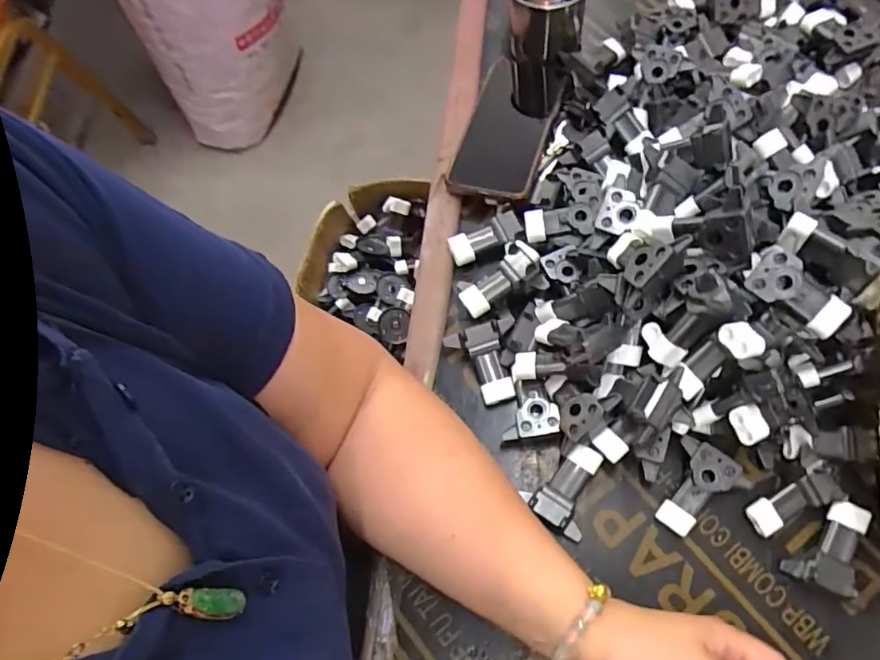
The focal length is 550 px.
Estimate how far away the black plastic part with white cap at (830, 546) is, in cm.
39.2
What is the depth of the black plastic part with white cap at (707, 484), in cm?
40.7
